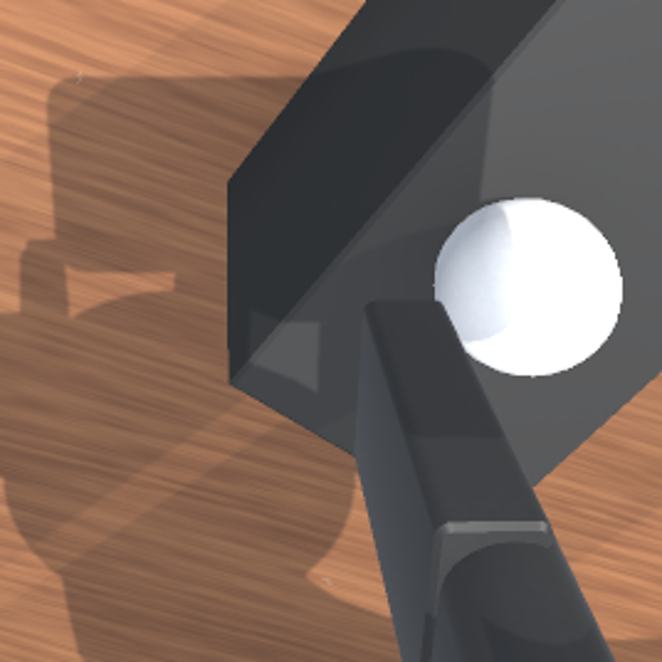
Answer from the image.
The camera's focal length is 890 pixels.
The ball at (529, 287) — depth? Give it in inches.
I'd say 4.7 in.
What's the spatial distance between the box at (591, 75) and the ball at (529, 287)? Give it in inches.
Around 1.3 in.
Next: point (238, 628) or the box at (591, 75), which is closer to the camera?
The box at (591, 75) is closer to the camera.
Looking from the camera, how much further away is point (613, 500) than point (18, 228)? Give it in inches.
Depth difference is 2.8 in.
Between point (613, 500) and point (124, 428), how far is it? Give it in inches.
About 6.0 in apart.
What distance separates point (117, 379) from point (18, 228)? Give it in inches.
Looks like 2.1 in.
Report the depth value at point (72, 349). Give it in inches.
Point (72, 349) sits about 9.8 in away.
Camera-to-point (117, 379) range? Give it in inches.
Looks like 10.0 in.
